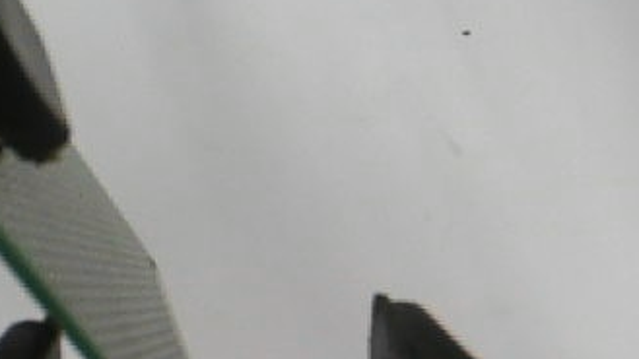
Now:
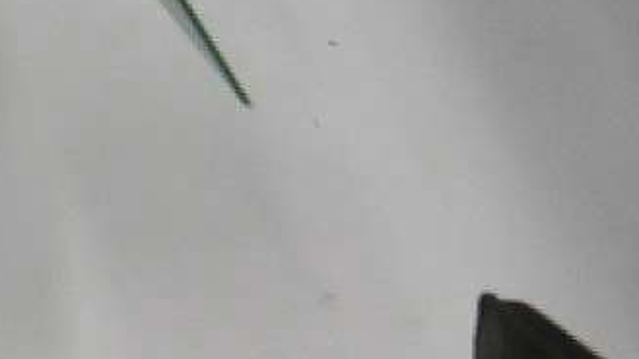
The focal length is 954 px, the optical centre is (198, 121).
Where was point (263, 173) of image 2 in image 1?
[400, 229]
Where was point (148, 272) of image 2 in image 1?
out of view
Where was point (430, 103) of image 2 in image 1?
[616, 103]
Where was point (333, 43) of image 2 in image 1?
[472, 32]
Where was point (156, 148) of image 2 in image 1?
[250, 209]
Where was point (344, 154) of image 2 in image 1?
[508, 189]
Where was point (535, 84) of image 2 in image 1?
out of view
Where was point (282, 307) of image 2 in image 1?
out of view
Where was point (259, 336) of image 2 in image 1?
out of view
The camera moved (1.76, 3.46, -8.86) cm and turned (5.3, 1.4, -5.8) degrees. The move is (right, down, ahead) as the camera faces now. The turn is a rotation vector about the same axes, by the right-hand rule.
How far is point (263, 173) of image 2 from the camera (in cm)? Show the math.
In image 1: (400, 229)
Lens distortion: small
Corrected for the turn = (400, 229) rotated by (-5.3, -1.4, 5.8) degrees = (362, 338)
Shift in y = 338 - 173 = 165 px
Pixels from centre = 338 - 121 = 217 px
Depth = (focal length * move down - pixels from centre * move ahead) / shift = (954 * 3.46 - 217 * (-8.86)) / 165 = (3300.84 - (-1922.62)) / 165 = 5223.46 / 165 = 31.7 cm
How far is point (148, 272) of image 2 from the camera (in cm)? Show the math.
In image 1: out of view, so can't triangulate
Depth by eye: about 30.2 cm
